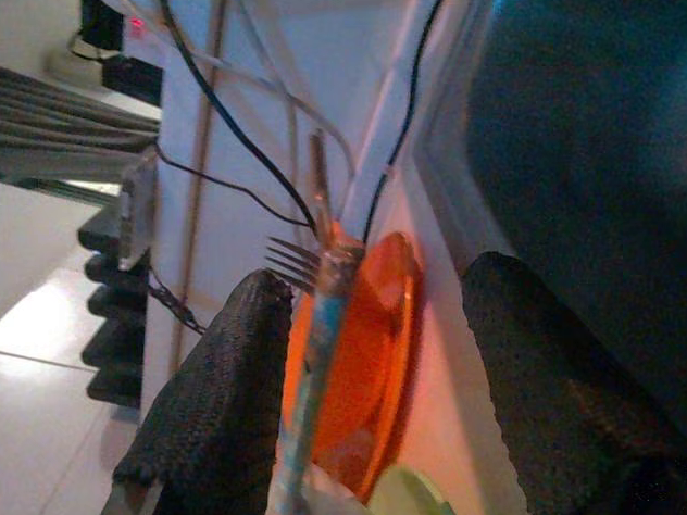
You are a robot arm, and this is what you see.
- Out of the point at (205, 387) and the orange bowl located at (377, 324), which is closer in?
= point at (205, 387)
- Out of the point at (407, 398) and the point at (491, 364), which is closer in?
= point at (491, 364)
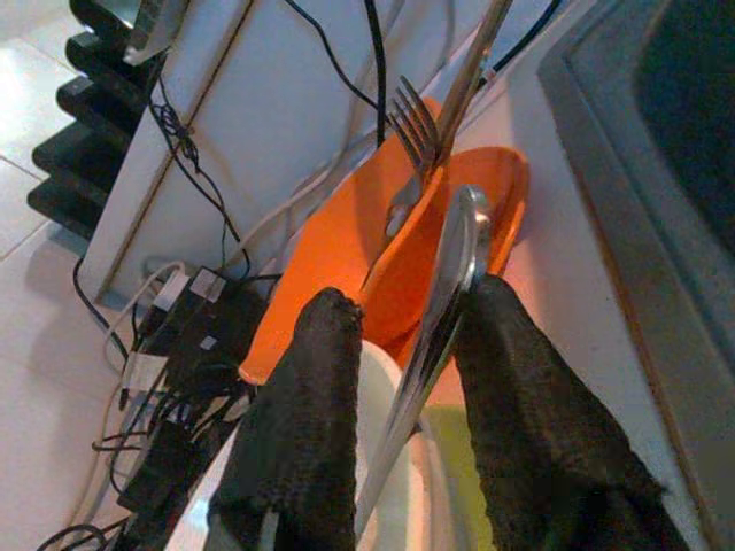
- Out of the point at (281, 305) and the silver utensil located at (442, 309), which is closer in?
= silver utensil located at (442, 309)
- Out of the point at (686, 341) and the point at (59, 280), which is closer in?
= point at (686, 341)
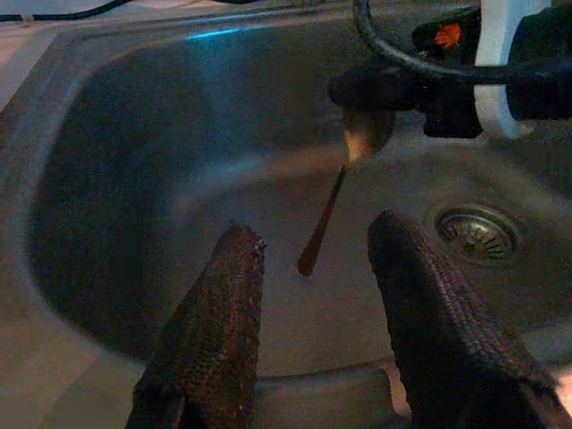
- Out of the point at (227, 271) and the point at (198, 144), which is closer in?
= point at (227, 271)
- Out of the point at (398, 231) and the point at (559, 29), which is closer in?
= point at (398, 231)
